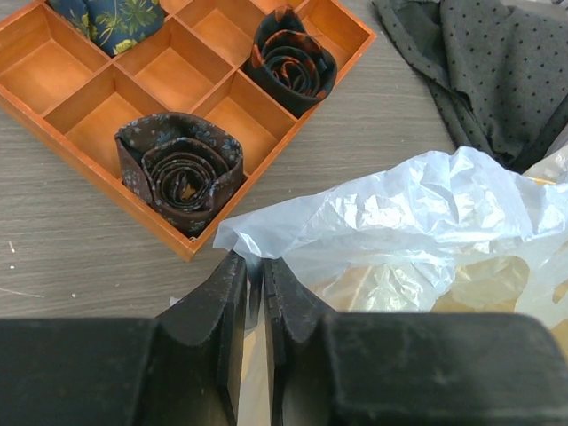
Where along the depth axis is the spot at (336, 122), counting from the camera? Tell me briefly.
Depth: 47.3 cm.
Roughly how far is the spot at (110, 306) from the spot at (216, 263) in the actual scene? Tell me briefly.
Looks like 10.4 cm.
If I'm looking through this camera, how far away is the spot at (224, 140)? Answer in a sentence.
The camera is 34.1 cm from the spot at (224, 140).
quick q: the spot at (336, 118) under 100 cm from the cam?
yes
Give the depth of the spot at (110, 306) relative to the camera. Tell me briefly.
Estimated at 32.9 cm.
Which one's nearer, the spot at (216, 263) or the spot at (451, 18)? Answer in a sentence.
That's the spot at (216, 263).
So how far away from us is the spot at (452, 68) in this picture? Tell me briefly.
50.8 cm or so.
